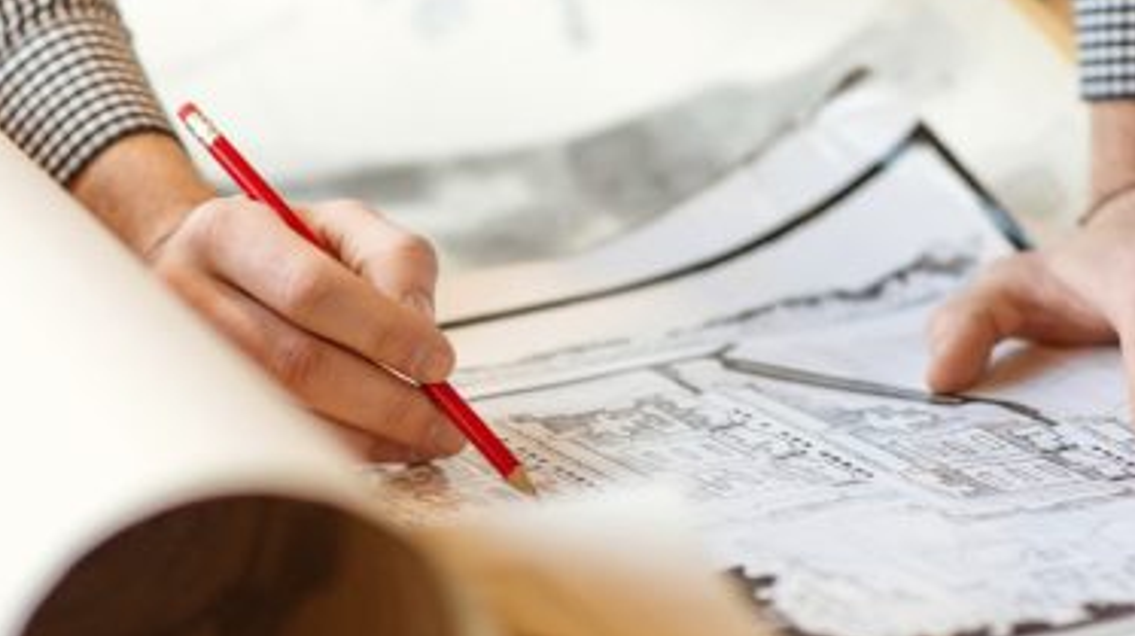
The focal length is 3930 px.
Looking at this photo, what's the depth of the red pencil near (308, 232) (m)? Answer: 1.38
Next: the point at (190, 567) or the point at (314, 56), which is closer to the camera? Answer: point at (190, 567)
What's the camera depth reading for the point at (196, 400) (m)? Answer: 1.07
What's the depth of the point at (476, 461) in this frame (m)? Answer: 1.36
